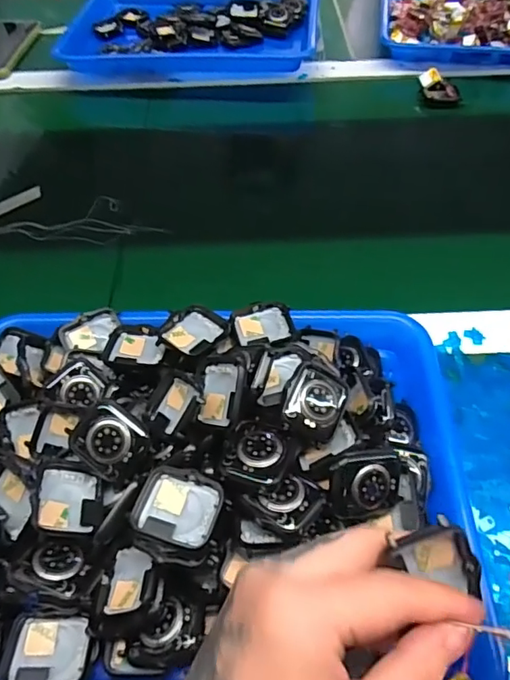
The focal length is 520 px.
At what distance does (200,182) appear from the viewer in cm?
106.0

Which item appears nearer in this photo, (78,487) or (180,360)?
(78,487)

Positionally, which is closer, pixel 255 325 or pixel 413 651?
pixel 413 651

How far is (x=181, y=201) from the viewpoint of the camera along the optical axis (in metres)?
1.070

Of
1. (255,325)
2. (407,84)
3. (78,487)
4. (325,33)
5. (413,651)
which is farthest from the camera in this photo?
(325,33)

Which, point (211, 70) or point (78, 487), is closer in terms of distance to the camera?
point (78, 487)

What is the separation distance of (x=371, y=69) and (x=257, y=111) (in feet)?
0.518

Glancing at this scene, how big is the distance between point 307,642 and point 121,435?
0.167 metres

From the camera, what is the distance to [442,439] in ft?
1.090

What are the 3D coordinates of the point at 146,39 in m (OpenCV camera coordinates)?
(-0.138, -0.385, 0.661)

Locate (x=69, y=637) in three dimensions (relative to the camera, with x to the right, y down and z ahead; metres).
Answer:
(-0.100, 0.160, 0.283)

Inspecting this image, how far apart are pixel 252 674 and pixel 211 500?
0.370 ft

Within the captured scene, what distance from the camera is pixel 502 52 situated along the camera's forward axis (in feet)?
2.094

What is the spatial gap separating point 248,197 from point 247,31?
0.421 m

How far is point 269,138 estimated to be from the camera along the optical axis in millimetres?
1014

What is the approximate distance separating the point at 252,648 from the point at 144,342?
0.770 ft

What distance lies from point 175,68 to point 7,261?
323 mm

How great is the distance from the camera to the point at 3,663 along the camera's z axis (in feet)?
0.886

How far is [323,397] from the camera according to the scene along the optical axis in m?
0.305

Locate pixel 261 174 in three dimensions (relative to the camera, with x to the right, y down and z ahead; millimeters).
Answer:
(14, -337, 1055)

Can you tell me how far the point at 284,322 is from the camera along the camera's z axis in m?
0.378

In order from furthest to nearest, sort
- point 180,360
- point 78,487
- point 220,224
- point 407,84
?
point 220,224
point 407,84
point 180,360
point 78,487

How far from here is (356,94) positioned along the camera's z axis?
663 millimetres
